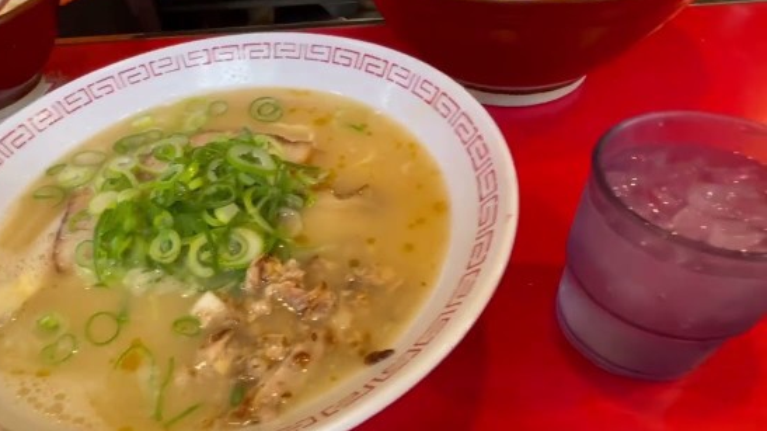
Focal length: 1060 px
depth at the cloudy broth: 33.9 centimeters.
depth to the point at column 219, row 218: 35.4 centimeters.
straight-line distance the point at column 612, row 395 to the cloudy broth seen at column 261, row 312: 11.1 centimeters.
the point at column 616, row 296 distance from lens: 31.6 centimeters.
range to the point at column 612, row 395: 32.2 centimeters.
the point at column 599, row 247 camera distance: 31.5 centimeters.
